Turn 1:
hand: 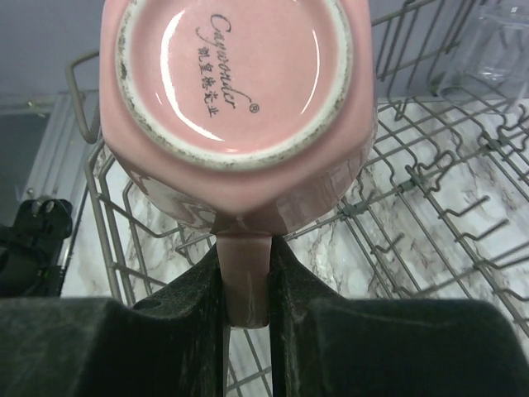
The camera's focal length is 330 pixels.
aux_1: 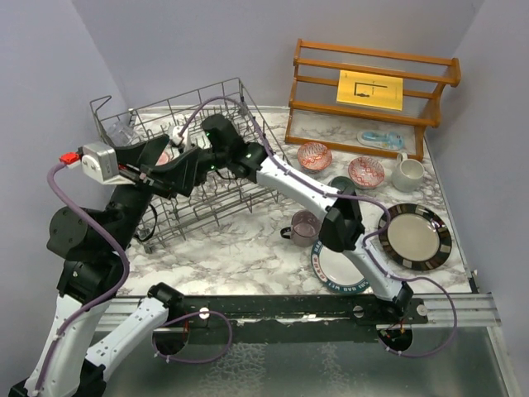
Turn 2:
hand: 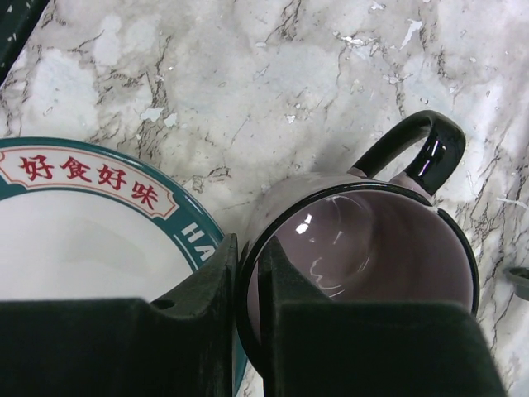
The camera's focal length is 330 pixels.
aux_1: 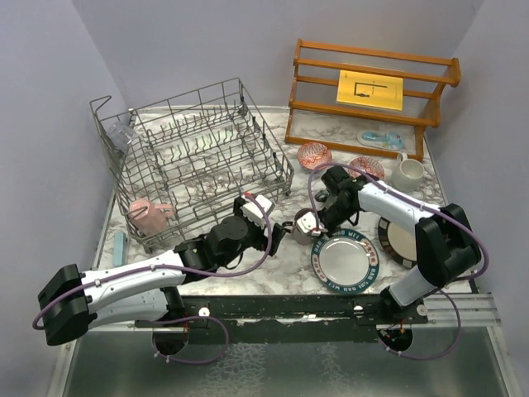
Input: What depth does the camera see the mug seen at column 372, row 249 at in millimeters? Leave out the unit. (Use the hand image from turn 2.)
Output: 176
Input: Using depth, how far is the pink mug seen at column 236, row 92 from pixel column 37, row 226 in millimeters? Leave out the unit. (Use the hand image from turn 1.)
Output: 442
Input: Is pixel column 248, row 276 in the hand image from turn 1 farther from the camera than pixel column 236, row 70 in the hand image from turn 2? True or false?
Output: false
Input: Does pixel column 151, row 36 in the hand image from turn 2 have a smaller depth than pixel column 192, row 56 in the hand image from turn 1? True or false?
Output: false
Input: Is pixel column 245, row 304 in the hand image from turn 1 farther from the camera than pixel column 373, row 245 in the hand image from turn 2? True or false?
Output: false
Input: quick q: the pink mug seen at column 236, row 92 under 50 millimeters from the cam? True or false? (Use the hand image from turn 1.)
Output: false
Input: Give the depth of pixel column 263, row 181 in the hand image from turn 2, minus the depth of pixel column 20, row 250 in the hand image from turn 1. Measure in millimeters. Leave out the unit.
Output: -166
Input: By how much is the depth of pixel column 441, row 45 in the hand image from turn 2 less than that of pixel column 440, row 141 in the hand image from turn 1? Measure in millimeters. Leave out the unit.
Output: 208
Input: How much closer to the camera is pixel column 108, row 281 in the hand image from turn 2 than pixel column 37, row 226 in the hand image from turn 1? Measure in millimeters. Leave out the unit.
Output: 232
